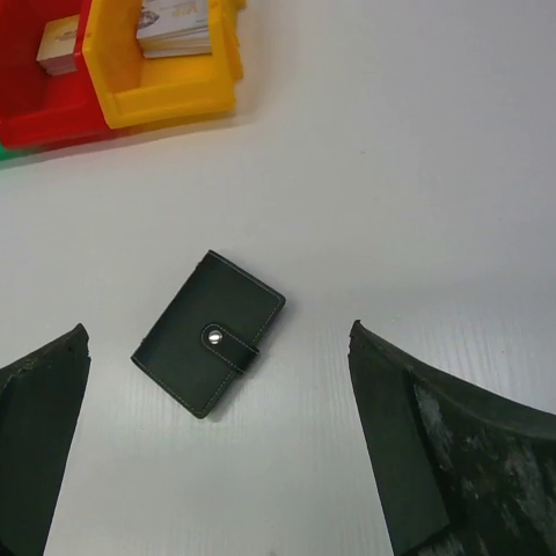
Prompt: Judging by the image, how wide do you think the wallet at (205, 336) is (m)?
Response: It measures about 0.102 m.

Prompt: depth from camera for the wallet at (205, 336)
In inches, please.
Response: About 12.7 in.

